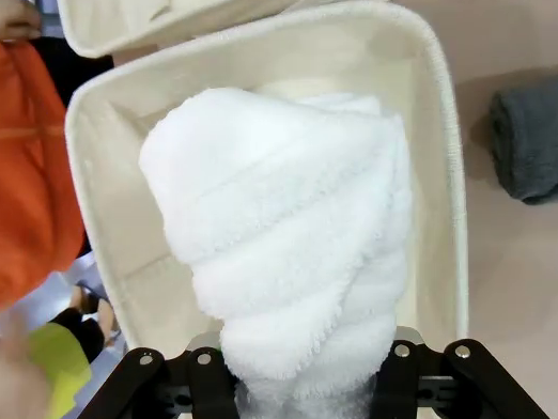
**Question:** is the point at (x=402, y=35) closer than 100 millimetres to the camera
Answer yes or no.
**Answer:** No

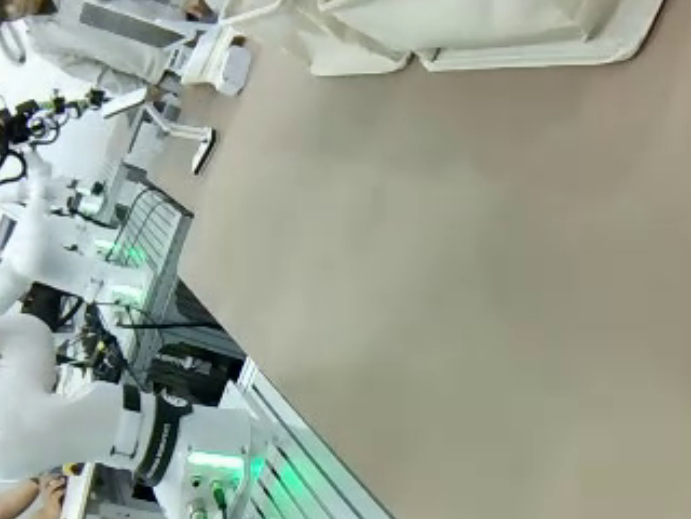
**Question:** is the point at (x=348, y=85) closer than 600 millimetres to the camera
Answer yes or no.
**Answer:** No

